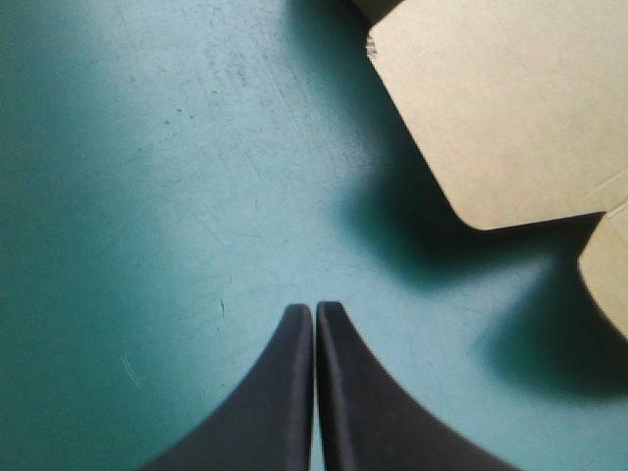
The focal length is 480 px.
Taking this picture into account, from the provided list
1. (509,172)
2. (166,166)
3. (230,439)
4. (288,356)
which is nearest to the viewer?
(230,439)

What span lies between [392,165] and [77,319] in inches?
8.24

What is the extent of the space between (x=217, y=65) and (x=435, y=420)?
0.329 meters

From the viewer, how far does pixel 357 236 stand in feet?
0.970

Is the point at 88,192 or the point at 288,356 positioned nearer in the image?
the point at 288,356

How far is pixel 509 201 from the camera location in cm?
23.2

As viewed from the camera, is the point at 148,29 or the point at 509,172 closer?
the point at 509,172

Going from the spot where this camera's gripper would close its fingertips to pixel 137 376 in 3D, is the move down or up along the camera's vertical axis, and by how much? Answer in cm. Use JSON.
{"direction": "down", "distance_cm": 5.0}

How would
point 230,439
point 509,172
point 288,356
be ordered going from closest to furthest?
point 230,439, point 288,356, point 509,172

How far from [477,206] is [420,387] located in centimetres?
9.9

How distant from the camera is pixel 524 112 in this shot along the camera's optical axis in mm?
237

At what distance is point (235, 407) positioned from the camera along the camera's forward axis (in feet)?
0.242

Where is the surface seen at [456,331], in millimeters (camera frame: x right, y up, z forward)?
(81, -67, 271)

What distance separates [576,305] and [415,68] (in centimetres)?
16.9

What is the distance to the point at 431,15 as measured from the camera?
0.256 m

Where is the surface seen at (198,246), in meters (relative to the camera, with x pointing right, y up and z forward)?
(-0.065, -0.020, 0.281)

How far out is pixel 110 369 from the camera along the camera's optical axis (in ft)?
0.793

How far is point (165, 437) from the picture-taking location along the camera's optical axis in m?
0.230

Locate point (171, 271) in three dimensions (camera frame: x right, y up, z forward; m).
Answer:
(-0.078, -0.033, 0.271)

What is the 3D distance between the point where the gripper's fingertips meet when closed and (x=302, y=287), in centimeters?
15.5

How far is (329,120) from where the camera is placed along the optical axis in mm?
341

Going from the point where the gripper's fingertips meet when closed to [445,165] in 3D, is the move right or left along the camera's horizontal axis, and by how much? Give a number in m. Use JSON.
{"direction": "right", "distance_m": 0.066}

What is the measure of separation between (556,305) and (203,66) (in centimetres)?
28.2

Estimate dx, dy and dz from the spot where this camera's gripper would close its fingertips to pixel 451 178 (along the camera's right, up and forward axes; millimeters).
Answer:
(68, 48, 120)

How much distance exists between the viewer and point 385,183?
1.046 feet

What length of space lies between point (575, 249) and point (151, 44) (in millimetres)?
323

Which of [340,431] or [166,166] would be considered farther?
[166,166]
